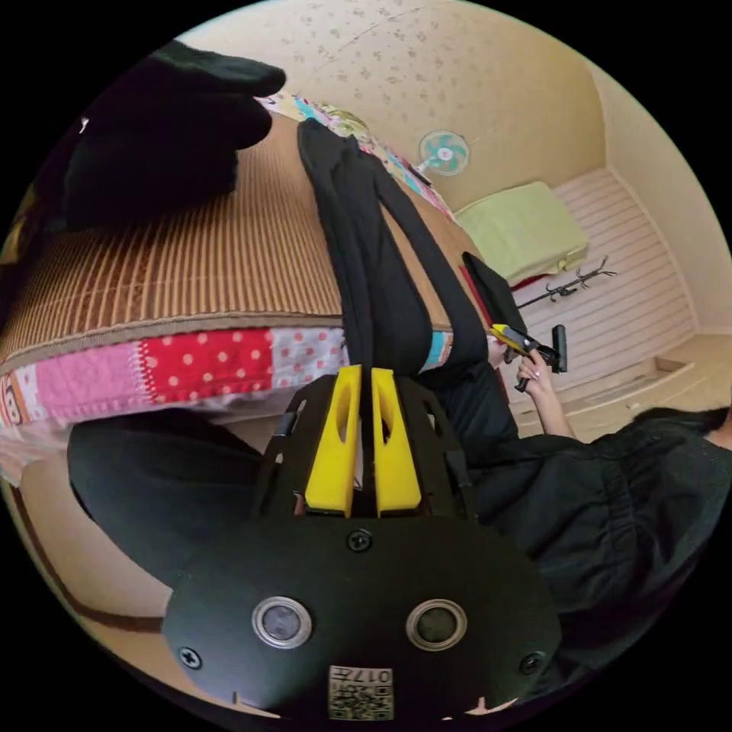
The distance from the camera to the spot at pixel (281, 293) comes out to 211 mm.
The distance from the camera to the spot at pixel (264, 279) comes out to 202 mm.
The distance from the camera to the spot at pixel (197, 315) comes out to 148 mm.
